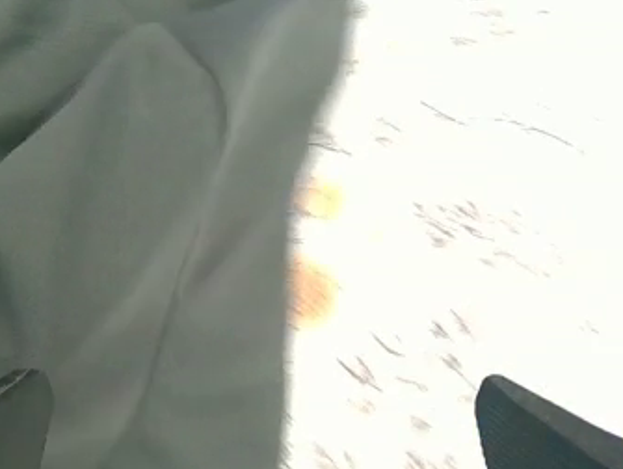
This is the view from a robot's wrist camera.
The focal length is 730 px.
the spot at (545,64) vs the spot at (289,319) farther	spot at (545,64)
the spot at (235,280) camera range (m)	0.273
the spot at (408,322) camera depth (m)	0.313
the spot at (471,462)-the spot at (108,365) closer to camera	spot at (108,365)
est. distance the spot at (545,64) to the spot at (471,462) (m)	0.189
distance camera to the spot at (380,203) (m)	0.308
Euclidean distance the spot at (289,319) to the spot at (235,280) (m)	0.028
